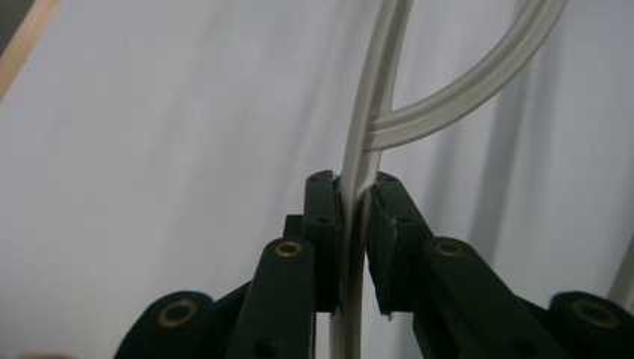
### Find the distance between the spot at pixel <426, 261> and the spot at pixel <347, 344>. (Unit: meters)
0.041

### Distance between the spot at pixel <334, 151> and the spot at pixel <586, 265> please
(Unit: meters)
0.129

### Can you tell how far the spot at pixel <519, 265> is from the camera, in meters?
0.146

